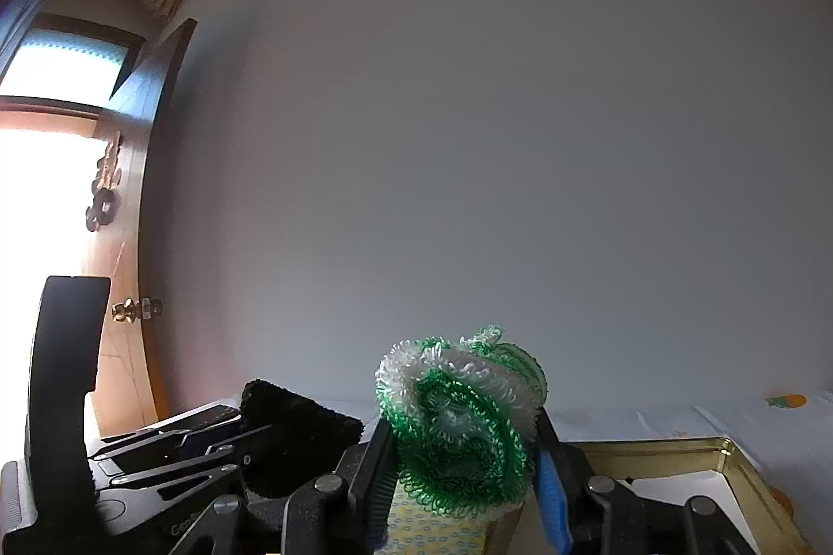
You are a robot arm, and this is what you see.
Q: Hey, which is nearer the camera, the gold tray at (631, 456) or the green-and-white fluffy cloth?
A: I'd say the green-and-white fluffy cloth.
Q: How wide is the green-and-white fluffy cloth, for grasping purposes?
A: Maybe 42 mm.
